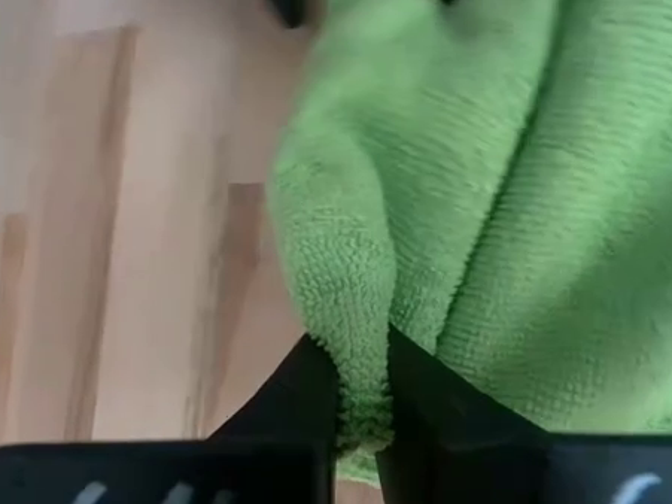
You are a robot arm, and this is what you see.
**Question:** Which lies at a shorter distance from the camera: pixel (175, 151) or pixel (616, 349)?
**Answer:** pixel (616, 349)

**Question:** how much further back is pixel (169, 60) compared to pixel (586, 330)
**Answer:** 1.9 inches

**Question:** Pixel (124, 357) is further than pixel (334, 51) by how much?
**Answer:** 1.3 inches

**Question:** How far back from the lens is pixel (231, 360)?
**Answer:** 5.5 inches

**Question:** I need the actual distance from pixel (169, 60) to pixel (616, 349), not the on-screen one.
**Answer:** 5.9 inches

